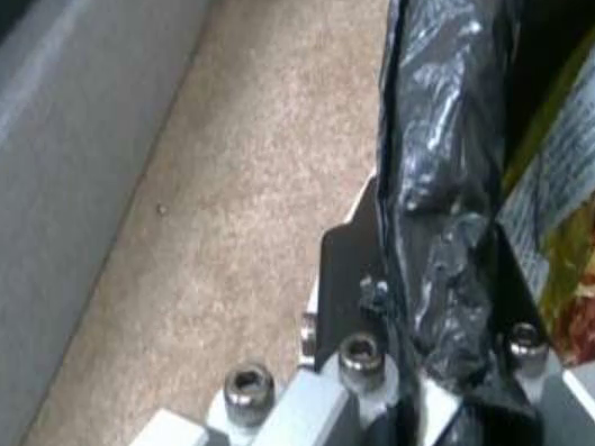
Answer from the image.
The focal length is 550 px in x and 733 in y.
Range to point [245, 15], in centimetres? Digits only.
70
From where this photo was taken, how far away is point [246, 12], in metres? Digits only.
0.70
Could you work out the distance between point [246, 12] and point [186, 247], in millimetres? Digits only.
268
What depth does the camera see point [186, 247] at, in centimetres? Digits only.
55
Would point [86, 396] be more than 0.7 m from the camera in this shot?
No
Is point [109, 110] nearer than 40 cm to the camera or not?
No
